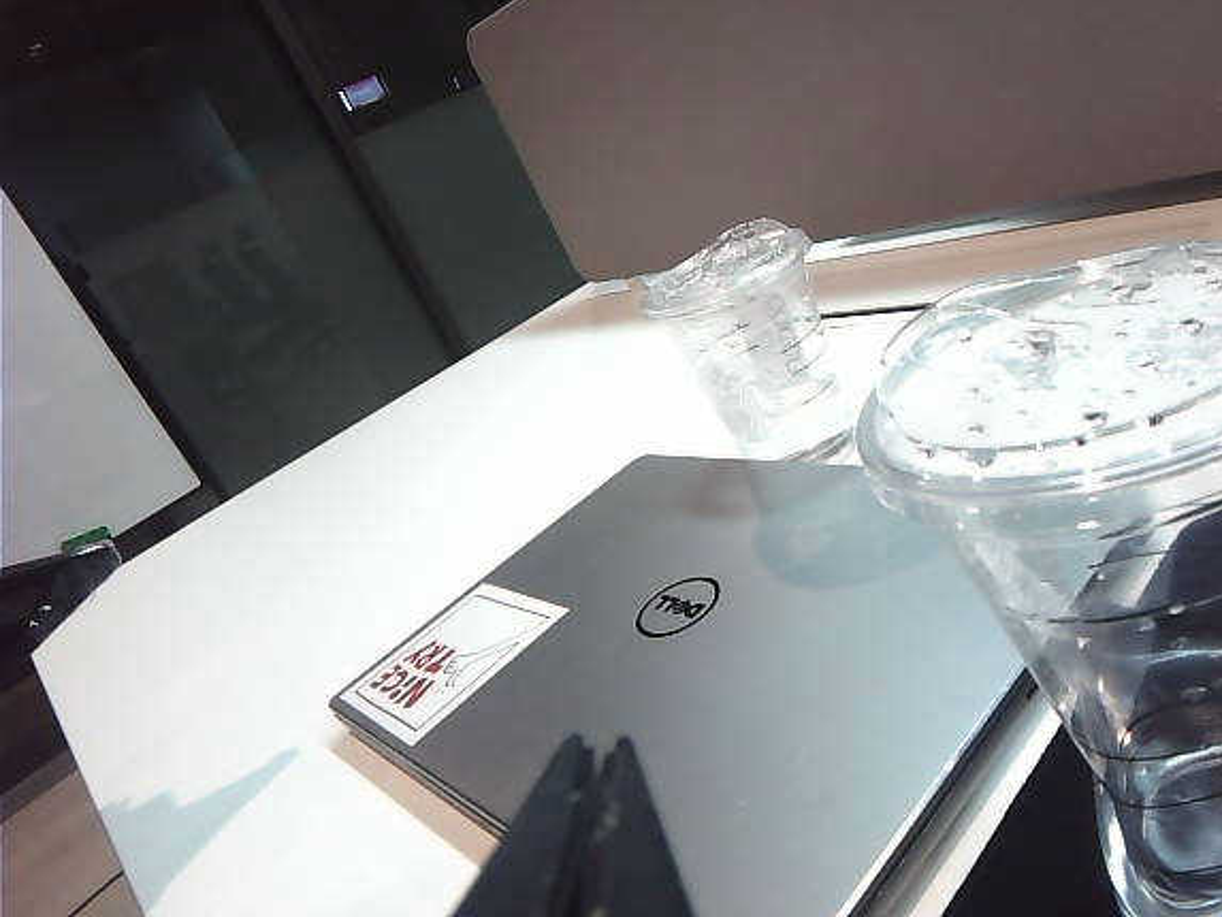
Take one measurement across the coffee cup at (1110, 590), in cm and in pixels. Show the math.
Actual size ≈ 15.3 cm
Edge pixels: (1110, 254), (1110, 869)
Size in the image = 869 - 254 = 615 px
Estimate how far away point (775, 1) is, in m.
0.775
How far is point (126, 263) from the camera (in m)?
2.950
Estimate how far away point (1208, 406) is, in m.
0.151
